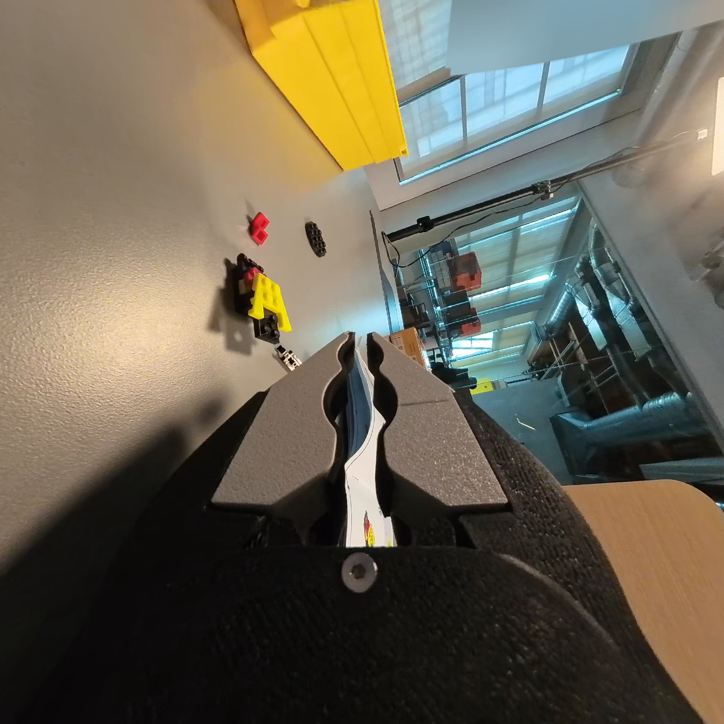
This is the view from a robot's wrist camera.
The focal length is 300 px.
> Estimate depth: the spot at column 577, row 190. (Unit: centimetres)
About 307.3 cm
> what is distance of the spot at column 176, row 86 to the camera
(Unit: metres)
About 0.148 m
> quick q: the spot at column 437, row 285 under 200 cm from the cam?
No
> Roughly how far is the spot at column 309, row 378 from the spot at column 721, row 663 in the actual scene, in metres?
About 0.552 m
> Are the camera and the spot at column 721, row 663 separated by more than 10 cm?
Yes
